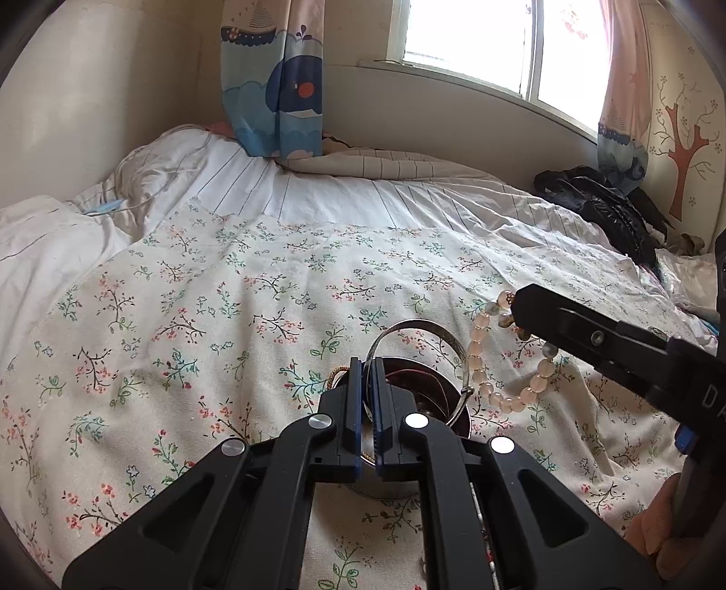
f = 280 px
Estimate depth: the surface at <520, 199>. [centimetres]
71.5 cm.
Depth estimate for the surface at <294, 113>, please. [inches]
28.4 in.
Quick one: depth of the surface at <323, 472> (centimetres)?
6.5 cm.
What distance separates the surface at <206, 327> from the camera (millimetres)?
253 mm.
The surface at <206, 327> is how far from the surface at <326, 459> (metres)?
0.238 m.
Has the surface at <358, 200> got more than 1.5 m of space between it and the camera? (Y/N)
N.
